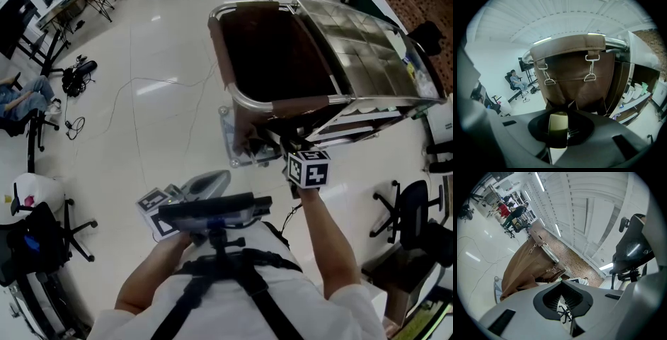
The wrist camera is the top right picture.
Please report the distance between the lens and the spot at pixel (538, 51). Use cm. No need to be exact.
9 cm.

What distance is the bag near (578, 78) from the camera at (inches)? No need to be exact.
5 in.

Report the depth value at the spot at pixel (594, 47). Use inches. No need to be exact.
3 in.

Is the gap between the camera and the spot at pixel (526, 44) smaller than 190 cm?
No.

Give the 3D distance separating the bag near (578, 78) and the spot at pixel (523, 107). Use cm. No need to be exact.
203 cm.

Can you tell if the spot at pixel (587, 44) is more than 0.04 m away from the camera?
Yes.

